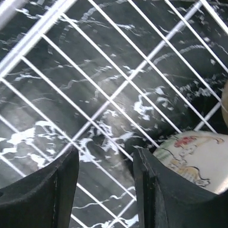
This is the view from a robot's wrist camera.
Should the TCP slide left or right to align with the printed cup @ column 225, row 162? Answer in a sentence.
For alignment with the printed cup @ column 225, row 162, the direction of travel is right.
